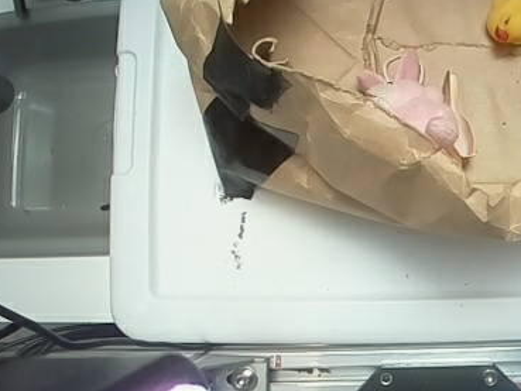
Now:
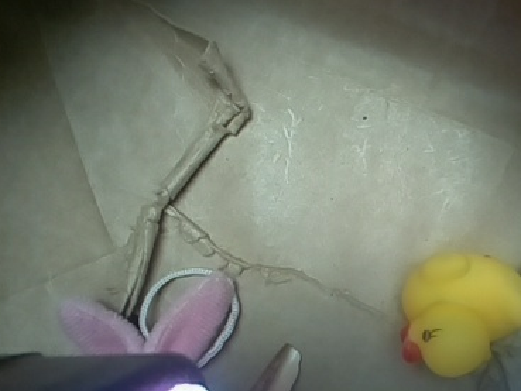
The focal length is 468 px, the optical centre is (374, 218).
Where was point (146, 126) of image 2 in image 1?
[347, 7]
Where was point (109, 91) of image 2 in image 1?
[323, 0]
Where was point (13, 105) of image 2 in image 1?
[281, 22]
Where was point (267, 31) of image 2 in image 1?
out of view
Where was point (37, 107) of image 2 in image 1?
[293, 19]
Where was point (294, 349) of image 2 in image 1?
[451, 71]
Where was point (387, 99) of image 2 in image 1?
out of view
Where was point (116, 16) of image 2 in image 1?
out of view
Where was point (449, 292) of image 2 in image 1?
[507, 7]
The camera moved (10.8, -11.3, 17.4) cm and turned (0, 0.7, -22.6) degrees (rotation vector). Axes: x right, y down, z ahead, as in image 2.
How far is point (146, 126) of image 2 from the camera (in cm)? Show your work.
Same point in image 1: (347, 7)
Lens distortion: small
Corrected for the turn = (347, 7) rotated by (0, -0.7, 22.6) degrees = (425, 12)
Shift in x = 425 - 146 = 279 px
Pixels from centre = 425 - 374 = 51 px
Depth = (focal length * move right - pixels from centre * move ahead) / shift = (468 * 10.8 - 51 * 17.4) / 279 = (5054.4 - 887.4) / 279 = 4167 / 279 = 14.9 cm
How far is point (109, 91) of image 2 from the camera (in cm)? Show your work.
Same point in image 1: (323, 0)
Lens distortion: too large to triangulate
Estimated depth: about 14.7 cm
